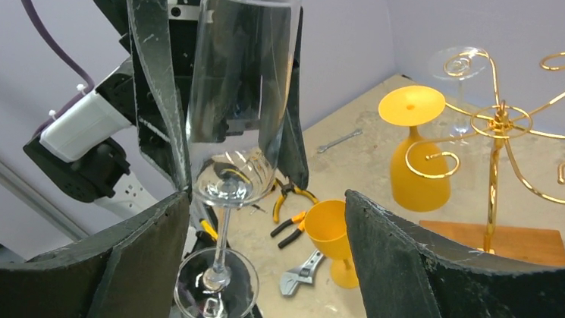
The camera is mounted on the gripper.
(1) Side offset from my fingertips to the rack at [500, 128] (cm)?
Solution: Right by 25.8 centimetres.
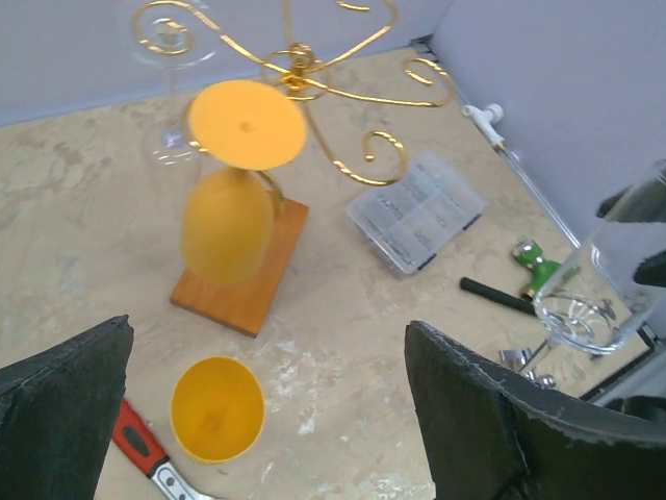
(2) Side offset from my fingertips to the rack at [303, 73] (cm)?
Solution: Right by 1.7 centimetres.
